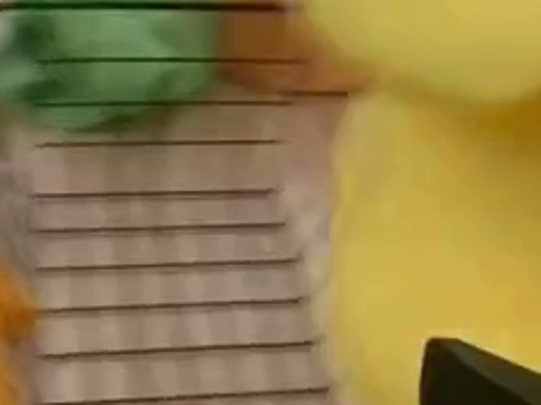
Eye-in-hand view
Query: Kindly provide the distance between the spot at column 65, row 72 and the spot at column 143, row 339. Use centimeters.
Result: About 18.9 cm apart.
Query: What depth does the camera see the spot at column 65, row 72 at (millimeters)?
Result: 477 mm.
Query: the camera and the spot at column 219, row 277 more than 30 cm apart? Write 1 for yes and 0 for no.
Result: 1
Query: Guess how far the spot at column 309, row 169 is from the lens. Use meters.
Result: The spot at column 309, row 169 sits about 0.516 m away.
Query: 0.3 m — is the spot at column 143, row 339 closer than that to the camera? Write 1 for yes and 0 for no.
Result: 0
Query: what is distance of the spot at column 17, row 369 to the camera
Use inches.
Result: 14.4 in, roughly.
